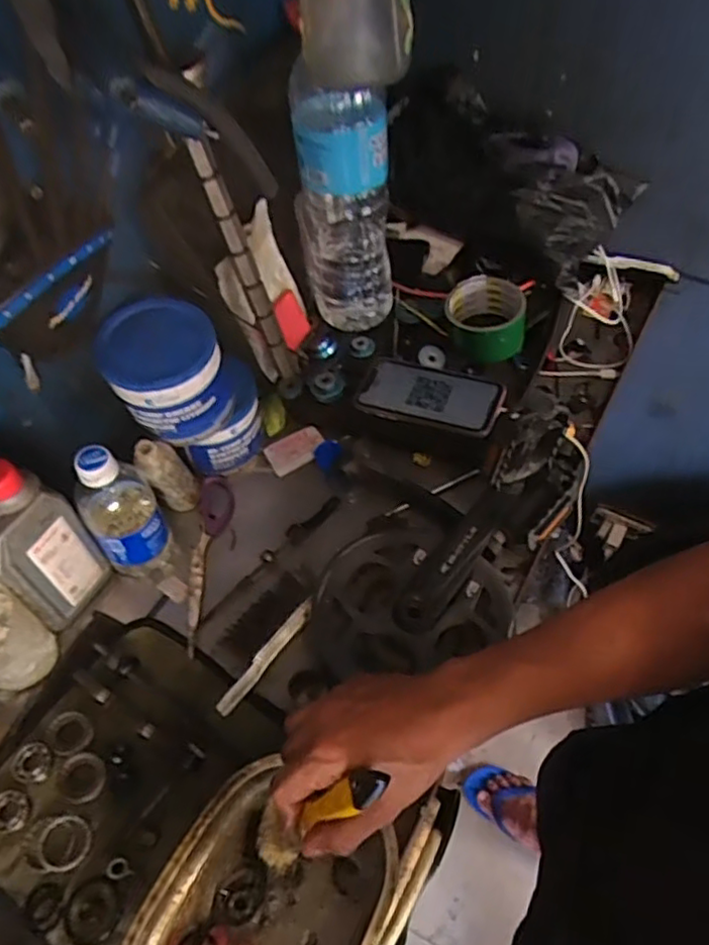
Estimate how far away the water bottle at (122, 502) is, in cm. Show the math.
Edge pixels: (84, 446), (153, 570)
True size across the view ≈ 12.9 cm
Apparent size = √((153 - 84)² + (570 - 446)²) = 142 px
Focal length ≈ 660 px
Distance = focal length · true size / apparent size = 660 · 12.9 / 142 = 60.0 cm
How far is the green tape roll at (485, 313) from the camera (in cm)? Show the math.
Edge pixels: (484, 274), (484, 363)
True size across the view ≈ 9.9 cm
Apparent size = 363 - 274 = 89 px
Distance = focal length · true size / apparent size = 660 · 9.9 / 89 = 73.4 cm
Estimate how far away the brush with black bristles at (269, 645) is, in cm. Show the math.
Edge pixels: (310, 595), (216, 710)
True size across the view ≈ 13.7 cm
Apparent size = √((310 - 216)² + (710 - 595)²) = 149 px
Distance = focal length · true size / apparent size = 660 · 13.7 / 149 = 60.7 cm
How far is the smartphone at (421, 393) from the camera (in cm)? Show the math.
Edge pixels: (364, 386), (498, 414)
True size across the view ≈ 14.7 cm
Apparent size = √((498 - 364)² + (414 - 386)²) = 137 px
Distance = focal length · true size / apparent size = 660 · 14.7 / 137 = 70.8 cm
